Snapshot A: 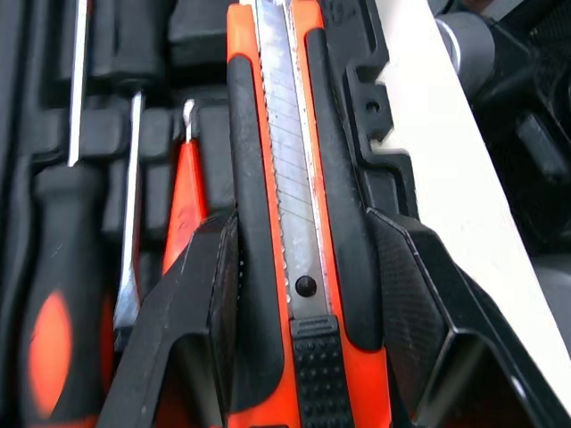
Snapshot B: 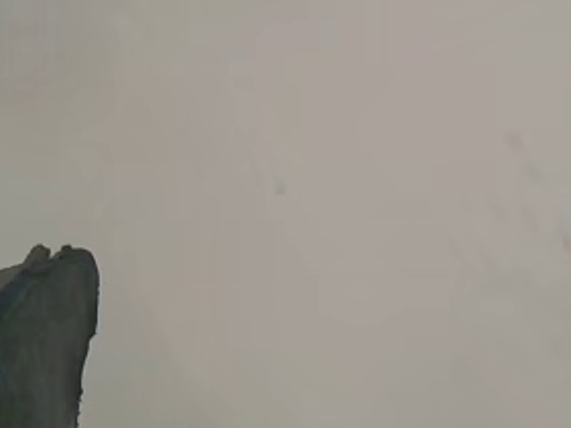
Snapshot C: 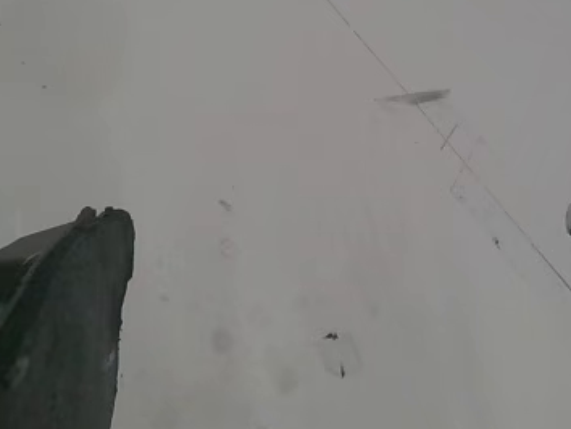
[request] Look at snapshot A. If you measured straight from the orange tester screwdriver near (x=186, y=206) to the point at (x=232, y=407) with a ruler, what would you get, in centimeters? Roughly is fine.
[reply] Approximately 6 centimetres.
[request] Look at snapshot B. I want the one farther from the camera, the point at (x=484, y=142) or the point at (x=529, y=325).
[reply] The point at (x=484, y=142).
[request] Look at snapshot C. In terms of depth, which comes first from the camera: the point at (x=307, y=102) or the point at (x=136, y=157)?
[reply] The point at (x=136, y=157).
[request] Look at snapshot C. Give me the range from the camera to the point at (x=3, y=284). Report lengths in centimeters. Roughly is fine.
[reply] Approximately 7 centimetres.
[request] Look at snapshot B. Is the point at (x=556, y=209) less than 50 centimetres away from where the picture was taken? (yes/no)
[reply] Yes.
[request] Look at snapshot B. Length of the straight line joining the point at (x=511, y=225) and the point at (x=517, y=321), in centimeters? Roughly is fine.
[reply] Approximately 4 centimetres.
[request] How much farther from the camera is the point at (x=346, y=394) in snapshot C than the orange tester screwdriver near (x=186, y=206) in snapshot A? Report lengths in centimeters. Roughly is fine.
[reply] 10 centimetres.
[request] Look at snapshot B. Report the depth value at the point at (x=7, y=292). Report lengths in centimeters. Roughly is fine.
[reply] Approximately 8 centimetres.
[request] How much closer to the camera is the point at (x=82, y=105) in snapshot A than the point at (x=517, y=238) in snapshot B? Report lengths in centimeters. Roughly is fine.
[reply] 10 centimetres.
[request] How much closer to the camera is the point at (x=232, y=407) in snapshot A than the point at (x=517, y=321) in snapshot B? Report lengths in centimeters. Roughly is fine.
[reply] 13 centimetres.
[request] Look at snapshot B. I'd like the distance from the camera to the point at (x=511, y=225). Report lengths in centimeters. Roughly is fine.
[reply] Approximately 23 centimetres.
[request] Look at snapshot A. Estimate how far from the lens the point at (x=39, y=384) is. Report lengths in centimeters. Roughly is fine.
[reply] Approximately 8 centimetres.
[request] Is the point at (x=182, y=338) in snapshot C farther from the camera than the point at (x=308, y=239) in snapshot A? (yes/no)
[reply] Yes.
